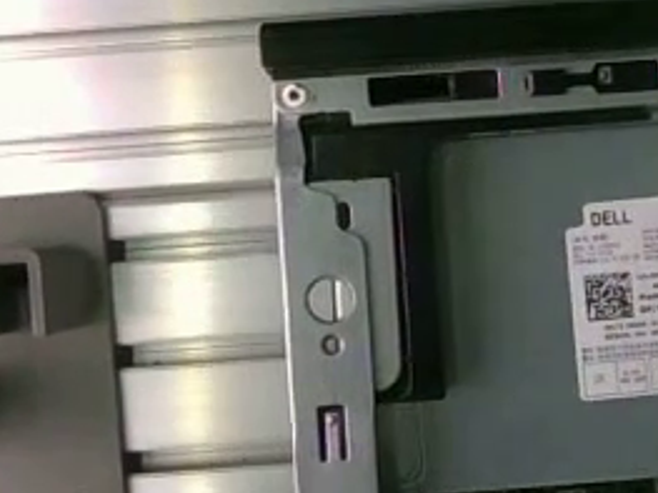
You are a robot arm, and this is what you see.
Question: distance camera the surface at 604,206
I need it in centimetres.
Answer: About 20.9 centimetres from the camera.

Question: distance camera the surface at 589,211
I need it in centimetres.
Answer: About 20.9 centimetres from the camera.

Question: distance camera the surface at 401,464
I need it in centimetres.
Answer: About 21.3 centimetres from the camera.

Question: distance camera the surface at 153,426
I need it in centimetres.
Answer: About 37.8 centimetres from the camera.

